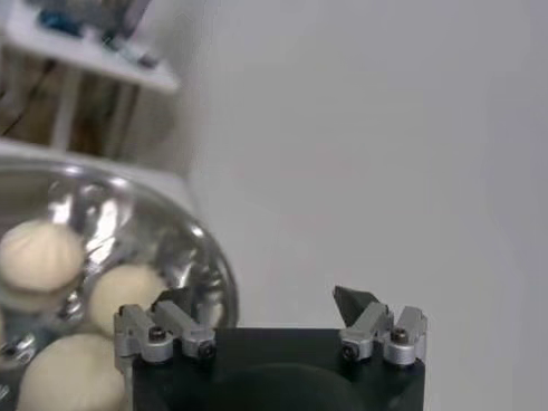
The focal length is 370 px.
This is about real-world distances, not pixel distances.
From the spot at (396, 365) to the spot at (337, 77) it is 0.48 m.
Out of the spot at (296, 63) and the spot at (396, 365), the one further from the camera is the spot at (296, 63).
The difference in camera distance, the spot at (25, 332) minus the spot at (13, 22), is -0.41 m.
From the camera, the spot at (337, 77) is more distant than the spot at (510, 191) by 0.21 m.
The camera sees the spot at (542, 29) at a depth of 0.34 m.
